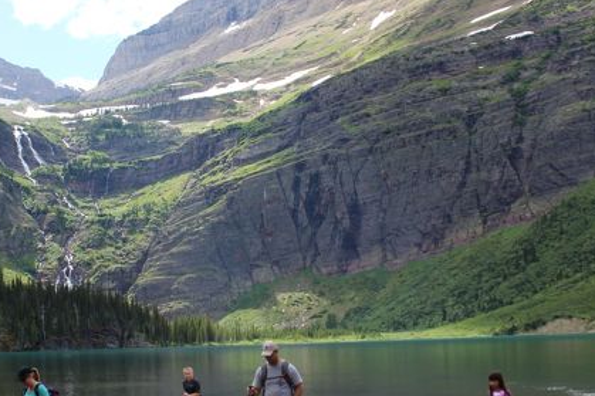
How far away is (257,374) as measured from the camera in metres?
22.8

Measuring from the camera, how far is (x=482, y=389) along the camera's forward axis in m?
70.5

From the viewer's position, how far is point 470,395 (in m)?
65.5

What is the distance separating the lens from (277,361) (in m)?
22.7

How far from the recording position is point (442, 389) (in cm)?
7233

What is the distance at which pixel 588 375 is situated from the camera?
82.1m

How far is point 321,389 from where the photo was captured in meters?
76.9
